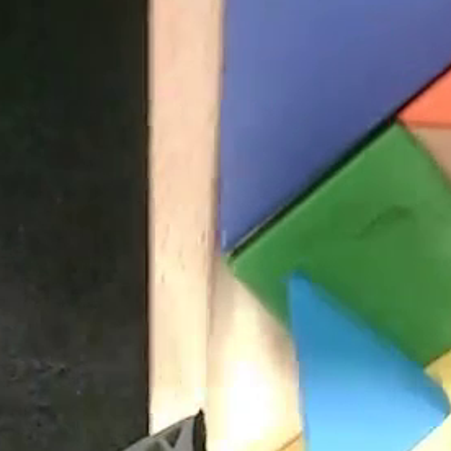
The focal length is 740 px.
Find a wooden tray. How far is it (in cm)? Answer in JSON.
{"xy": [175, 187], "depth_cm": 11.5}
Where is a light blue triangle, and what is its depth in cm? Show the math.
Position in the image: (355, 392)
Edges: (301, 402), (439, 386)
Apparent size = sqrt((439 - 301)^2 + (402 - 386)^2) = 139 px
True size: about 2.3 cm
Depth = focal length * true size / apparent size = 740 * 2.3 / 139 = 12.2 cm
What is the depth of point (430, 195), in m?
0.113
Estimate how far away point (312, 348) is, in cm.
11.7
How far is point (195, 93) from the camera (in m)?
0.109
